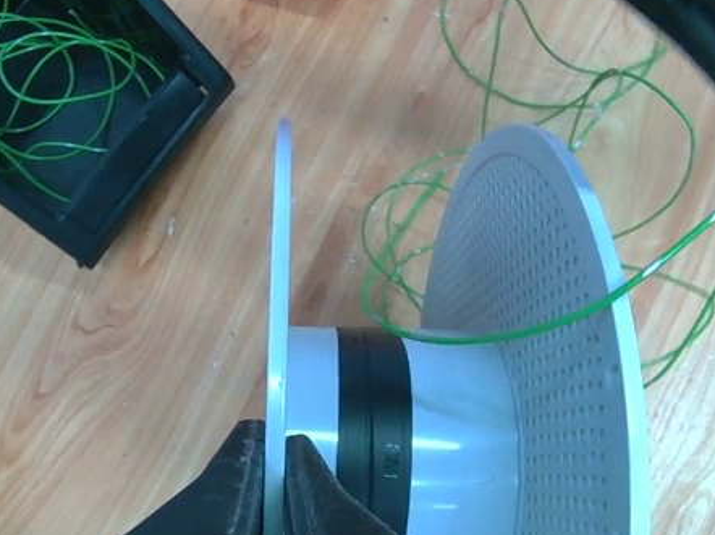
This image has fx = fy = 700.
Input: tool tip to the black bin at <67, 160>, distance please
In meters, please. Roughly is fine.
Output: Roughly 0.29 meters.
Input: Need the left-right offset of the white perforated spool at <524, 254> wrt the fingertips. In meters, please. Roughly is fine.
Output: Right: 0.06 meters.
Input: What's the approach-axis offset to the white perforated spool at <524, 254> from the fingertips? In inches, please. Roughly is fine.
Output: Roughly 2 inches.
